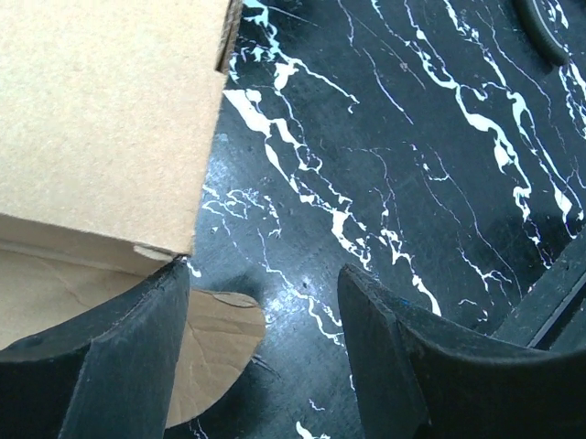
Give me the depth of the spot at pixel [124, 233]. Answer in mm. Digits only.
104
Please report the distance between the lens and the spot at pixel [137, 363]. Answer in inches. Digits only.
3.5
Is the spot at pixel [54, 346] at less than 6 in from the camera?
Yes.
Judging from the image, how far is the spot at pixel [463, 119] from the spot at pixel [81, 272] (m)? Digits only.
0.243
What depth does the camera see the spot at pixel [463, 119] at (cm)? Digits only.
26.7
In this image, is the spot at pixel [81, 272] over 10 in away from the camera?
No.
